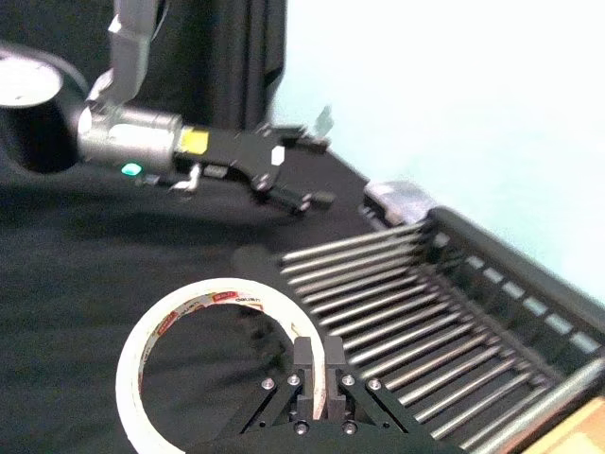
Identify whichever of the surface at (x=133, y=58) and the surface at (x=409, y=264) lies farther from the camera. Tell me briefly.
the surface at (x=409, y=264)

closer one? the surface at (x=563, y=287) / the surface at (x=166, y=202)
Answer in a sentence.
The surface at (x=563, y=287) is in front.

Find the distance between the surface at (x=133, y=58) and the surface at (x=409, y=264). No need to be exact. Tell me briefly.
Roughly 35cm.

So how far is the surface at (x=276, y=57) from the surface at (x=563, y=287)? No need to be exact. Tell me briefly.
Around 88cm, point to point.

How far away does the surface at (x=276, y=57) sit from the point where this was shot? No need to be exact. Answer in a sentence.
I'd estimate 97cm.

